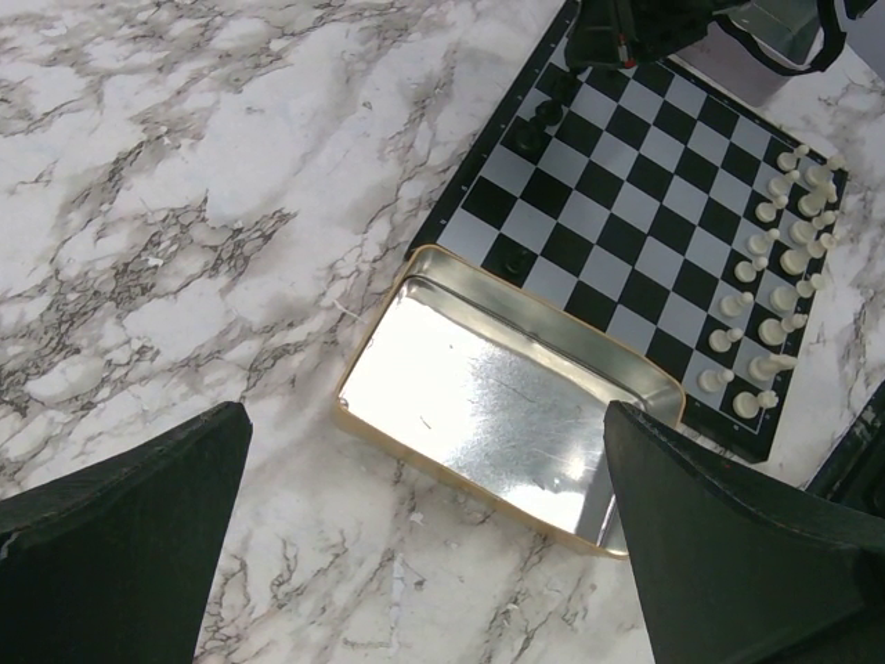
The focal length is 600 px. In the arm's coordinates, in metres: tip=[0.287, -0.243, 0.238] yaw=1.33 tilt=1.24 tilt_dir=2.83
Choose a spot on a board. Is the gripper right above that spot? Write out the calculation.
Board: pixel (636, 181)
Spot straight below the gripper: (355, 502)
Error right in the picture ≈ 0.195 m
Error up in the picture ≈ 0.236 m
Picture right, in the arm's axes = (cos(yaw), sin(yaw)) = (cos(1.33), sin(1.33)) = (0.238, 0.971)
Picture up, in the arm's axes = (-sin(yaw), cos(yaw)) = (-0.971, 0.238)
Move = error right × picture right + error up × picture up = 0.195 × (0.238, 0.971) + 0.236 × (-0.971, 0.238) = (-0.183, 0.246) m
Goal = tip + move = (0.287, -0.243) + (-0.183, 0.246) = (0.104, 0.003) m
Distance to move = √((-0.183)² + 0.246²) = 0.307 m
Lined up (within 0.02 m)? 0.307 ≥ 0.02, so no
